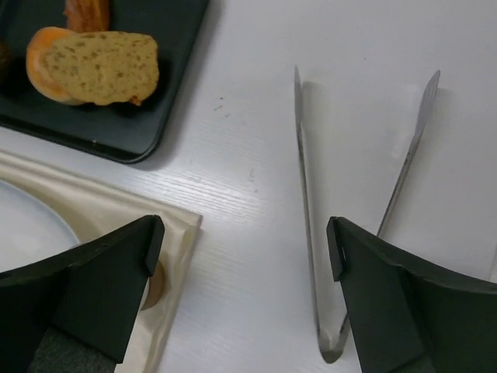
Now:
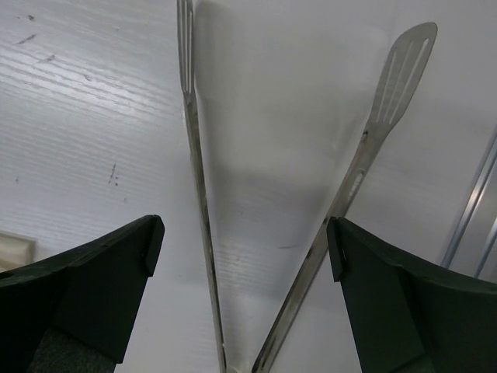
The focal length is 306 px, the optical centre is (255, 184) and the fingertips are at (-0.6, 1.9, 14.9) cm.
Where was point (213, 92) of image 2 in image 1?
[311, 126]
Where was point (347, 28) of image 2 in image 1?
[391, 85]
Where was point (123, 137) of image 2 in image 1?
[259, 153]
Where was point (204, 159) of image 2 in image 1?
[306, 165]
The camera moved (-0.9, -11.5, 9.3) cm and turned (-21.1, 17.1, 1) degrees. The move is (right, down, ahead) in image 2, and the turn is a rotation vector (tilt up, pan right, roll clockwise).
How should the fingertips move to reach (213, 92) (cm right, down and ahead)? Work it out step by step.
Same point in image 1: (311, 126)
Lens distortion: small
Corrected for the turn = (311, 126) rotated by (21.1, -17.1, -1) degrees = (217, -6)
Disparity in y = -6 - 92 = -98 px
Pixels from centre = -6 - 184 = -190 px
Depth = (focal length * move down - pixels from centre * move ahead) / disparity = (306 * (-11.5) - (-190) * 9.3) / (-98) = (-3519 - (-1767)) / (-98) = -1752 / (-98) = 17.9 cm
Right of the camera = (x - centre x) * depth / focal length = (213 - 255) * 17.9 / 306 = -2.5 cm
Down from the camera = (y - centre y) * depth / focal length = (92 - 184) * 17.9 / 306 = -5.4 cm
From the fingertips = (right, down, depth) - fingertips = (-2.5, -5.4, 17.9) - (-0.6, 1.9, 14.9) = (-1.9, -7.3, 3.0) cm
Between the fingers? no
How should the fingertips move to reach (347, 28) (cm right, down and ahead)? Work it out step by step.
Same point in image 1: (391, 85)
Lens distortion: small
Corrected for the turn = (391, 85) rotated by (21.1, -17.1, -1) degrees = (305, -49)
Disparity in y = -49 - 28 = -77 px
Pixels from centre = -49 - 184 = -233 px
Depth = (focal length * move down - pixels from centre * move ahead) / disparity = (306 * (-11.5) - (-233) * 9.3) / (-77) = (-3519 - (-2166.9)) / (-77) = -1352.1 / (-77) = 17.6 cm
Right of the camera = (x - centre x) * depth / focal length = (347 - 255) * 17.6 / 306 = 5.3 cm
Down from the camera = (y - centre y) * depth / focal length = (28 - 184) * 17.6 / 306 = -9.0 cm
From the fingertips = (right, down, depth) - fingertips = (5.3, -9.0, 17.6) - (-0.6, 1.9, 14.9) = (5.9, -10.9, 2.7) cm
Between the fingers? no
